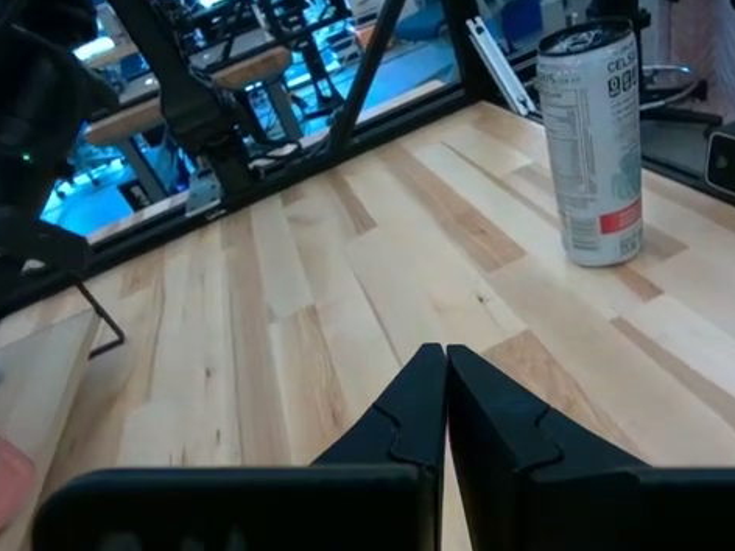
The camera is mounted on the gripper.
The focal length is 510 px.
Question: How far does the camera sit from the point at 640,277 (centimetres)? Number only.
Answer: 33.4

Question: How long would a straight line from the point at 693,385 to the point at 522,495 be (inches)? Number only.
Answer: 10.2

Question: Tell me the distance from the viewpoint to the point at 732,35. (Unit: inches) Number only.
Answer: 67.3

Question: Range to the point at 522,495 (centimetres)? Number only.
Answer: 5.8

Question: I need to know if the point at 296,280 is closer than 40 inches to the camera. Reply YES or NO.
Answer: YES

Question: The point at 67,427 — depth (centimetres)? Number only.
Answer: 42.5

